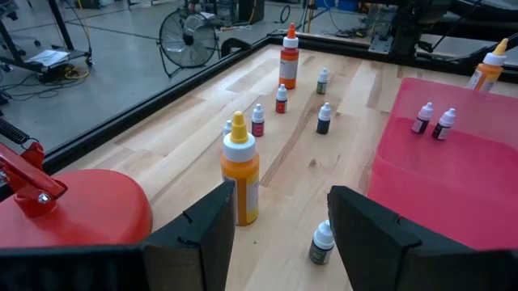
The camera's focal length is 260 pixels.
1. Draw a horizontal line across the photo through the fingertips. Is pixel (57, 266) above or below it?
Pixel (57, 266) appears below the fingertips in the photo.
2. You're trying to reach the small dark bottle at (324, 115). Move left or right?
Should be right.
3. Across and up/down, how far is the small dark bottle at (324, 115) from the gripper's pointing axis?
Go 3.3 in to the right and 1.3 in down.
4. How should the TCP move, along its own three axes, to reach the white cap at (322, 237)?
The fingertips will meet the white cap at (322, 237) after a gripper-frame move of 1.6 in to the right, 3.6 in down and 3.4 in forward.
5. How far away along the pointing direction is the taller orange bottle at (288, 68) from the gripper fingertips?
Close to 17.1 in.
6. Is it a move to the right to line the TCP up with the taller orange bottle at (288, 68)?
yes
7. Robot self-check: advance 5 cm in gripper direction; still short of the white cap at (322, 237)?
yes
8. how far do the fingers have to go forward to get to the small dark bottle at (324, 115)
Approx. 11.4 in.
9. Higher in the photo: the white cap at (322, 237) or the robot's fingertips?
In the photo, the robot's fingertips appear higher than the white cap at (322, 237).
